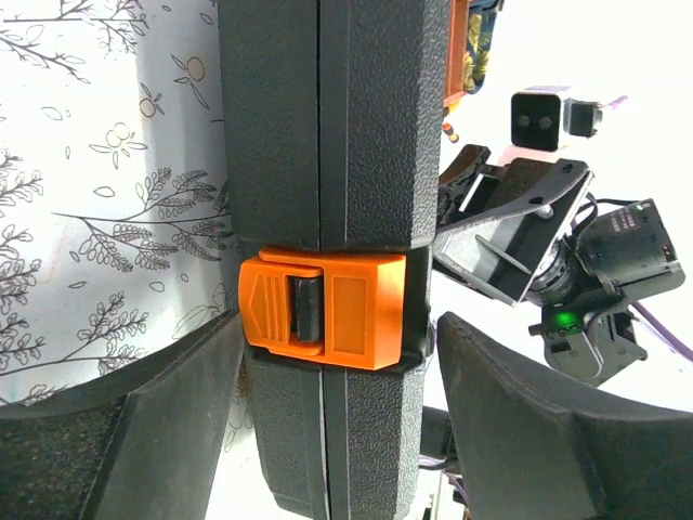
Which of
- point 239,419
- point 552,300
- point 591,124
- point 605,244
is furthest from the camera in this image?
point 552,300

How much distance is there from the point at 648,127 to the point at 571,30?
0.653ft

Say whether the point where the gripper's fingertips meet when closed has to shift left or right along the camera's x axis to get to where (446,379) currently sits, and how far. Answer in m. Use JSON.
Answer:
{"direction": "right", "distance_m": 0.035}

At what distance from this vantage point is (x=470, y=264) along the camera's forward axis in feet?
0.83

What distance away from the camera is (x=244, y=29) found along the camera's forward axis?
0.377 feet

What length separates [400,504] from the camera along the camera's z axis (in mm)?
167

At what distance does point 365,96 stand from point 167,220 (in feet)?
0.26

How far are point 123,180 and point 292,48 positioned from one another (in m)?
0.06

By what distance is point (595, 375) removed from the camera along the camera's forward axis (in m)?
0.35

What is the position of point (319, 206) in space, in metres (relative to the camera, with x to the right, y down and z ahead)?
(-0.009, -0.018, 0.128)

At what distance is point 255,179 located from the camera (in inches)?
5.15

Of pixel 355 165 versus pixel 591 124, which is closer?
pixel 355 165

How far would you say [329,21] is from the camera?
0.11m

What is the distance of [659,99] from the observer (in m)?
0.65

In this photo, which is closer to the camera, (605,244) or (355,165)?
(355,165)

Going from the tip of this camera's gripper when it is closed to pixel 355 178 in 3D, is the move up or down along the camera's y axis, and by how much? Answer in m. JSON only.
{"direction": "up", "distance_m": 0.044}

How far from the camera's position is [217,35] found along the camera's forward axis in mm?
154

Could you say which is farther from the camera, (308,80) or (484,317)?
(484,317)

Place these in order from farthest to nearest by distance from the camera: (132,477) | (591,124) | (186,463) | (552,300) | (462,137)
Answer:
(462,137)
(552,300)
(591,124)
(186,463)
(132,477)

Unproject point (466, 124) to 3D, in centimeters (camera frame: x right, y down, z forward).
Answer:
(20.9, -25.5, 75.3)

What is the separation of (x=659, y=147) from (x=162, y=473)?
0.82m

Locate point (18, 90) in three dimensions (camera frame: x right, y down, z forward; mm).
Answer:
(-76, -40, 95)

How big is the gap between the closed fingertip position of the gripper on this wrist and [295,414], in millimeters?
42

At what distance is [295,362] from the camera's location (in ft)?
0.49

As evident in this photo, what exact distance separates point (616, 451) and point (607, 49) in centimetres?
81.1

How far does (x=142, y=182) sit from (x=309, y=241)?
5.5 centimetres

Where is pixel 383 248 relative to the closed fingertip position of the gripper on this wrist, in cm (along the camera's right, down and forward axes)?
(1.4, -2.4, -1.9)
